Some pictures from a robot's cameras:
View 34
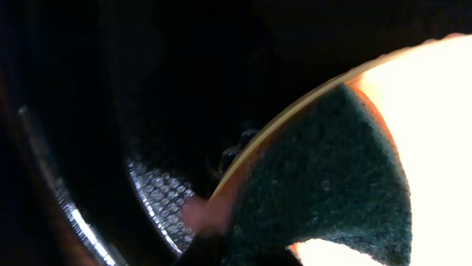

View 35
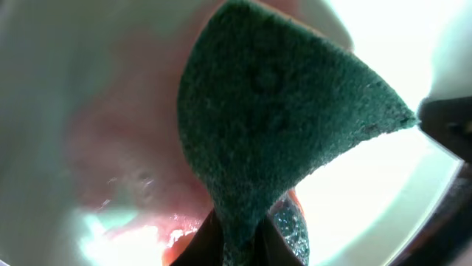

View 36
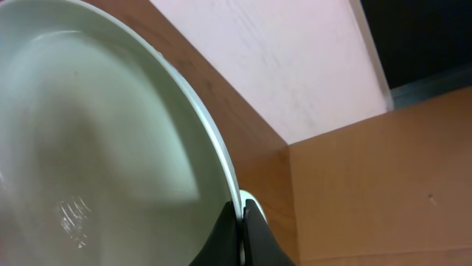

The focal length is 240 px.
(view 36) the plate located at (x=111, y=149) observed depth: 13.9 cm
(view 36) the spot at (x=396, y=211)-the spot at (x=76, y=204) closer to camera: The spot at (x=76, y=204)
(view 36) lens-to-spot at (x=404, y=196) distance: 71.2 cm
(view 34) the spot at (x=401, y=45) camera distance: 8.7 cm
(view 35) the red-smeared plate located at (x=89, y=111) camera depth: 8.2 cm
